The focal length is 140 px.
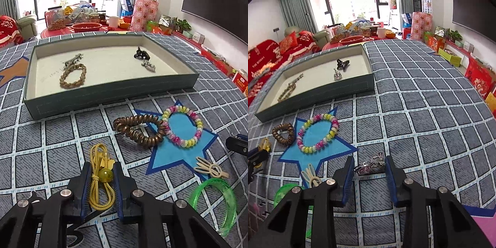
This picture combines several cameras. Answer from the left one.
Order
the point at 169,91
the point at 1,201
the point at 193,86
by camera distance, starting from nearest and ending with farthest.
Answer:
1. the point at 1,201
2. the point at 169,91
3. the point at 193,86

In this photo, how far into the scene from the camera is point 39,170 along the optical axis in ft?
0.38

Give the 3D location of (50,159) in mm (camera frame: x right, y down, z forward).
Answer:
(-75, 36, 126)

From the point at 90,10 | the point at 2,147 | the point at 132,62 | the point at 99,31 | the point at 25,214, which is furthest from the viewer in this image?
the point at 90,10

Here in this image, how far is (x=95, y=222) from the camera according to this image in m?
0.10

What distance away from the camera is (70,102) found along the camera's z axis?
0.519 ft

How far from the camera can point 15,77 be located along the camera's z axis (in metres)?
0.21

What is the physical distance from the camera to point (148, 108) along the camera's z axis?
19.3cm

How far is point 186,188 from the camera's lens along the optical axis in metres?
0.13

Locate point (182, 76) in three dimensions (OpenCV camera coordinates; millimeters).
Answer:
(100, -78, 213)

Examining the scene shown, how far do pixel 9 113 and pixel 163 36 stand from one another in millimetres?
595

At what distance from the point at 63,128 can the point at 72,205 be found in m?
0.10

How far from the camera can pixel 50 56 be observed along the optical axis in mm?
262

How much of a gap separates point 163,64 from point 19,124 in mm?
306

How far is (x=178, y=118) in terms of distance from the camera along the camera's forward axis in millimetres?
191

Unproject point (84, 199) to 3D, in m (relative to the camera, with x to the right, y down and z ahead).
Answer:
(-0.021, 0.044, 0.071)

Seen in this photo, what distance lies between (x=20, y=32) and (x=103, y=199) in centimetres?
256.2

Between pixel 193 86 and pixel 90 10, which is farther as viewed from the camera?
pixel 90 10

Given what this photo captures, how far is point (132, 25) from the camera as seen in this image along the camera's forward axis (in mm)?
2113

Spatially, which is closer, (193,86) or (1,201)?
(1,201)

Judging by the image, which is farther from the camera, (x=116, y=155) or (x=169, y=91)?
(x=169, y=91)

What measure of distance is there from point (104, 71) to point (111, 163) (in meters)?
0.17

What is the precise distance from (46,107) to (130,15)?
3128mm
